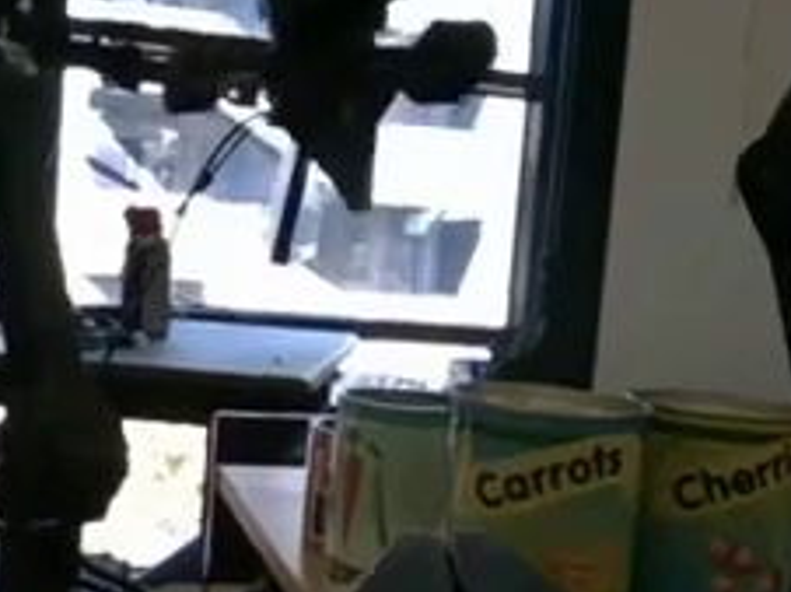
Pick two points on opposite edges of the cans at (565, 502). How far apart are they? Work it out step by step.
Physical span ~ 6.1 cm
Endpoints: (450, 491), (635, 510)
Span in pixels = sqrt((635 - 450)**2 + (510 - 491)**2) = 186 px
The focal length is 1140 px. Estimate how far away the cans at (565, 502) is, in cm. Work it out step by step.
Depth = focal length * physical span / span in pixels = 1140 * 6.1 / 186 = 37.4 cm
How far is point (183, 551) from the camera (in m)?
0.950
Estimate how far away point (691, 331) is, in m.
2.576
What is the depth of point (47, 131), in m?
0.752
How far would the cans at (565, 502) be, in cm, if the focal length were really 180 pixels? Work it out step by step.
Depth = focal length * physical span / span in pixels = 180 * 6.1 / 186 = 5.9 cm
